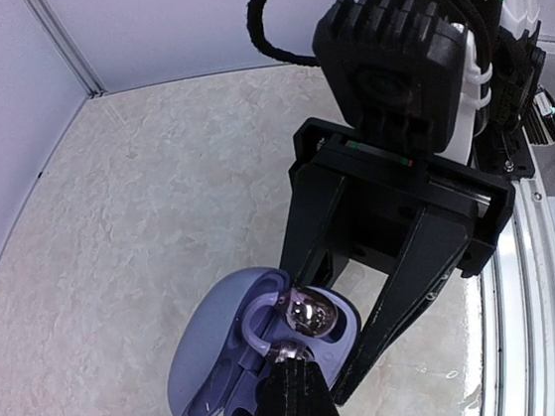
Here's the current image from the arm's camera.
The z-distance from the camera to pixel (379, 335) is 4.2 in.
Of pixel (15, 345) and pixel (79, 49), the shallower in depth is pixel (15, 345).
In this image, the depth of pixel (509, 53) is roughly 6.6 in.
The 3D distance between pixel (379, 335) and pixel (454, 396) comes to 8.1 in.
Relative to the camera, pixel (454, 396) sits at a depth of 9.3 in.
